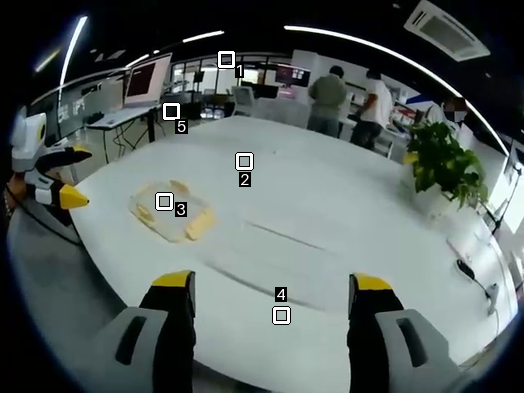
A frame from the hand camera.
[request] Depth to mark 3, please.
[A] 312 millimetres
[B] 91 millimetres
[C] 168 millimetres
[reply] A
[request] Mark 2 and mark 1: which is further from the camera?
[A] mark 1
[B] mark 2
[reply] A
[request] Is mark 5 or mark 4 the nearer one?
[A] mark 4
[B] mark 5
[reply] A
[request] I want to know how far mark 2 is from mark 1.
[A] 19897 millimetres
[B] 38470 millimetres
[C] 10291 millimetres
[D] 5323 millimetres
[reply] D
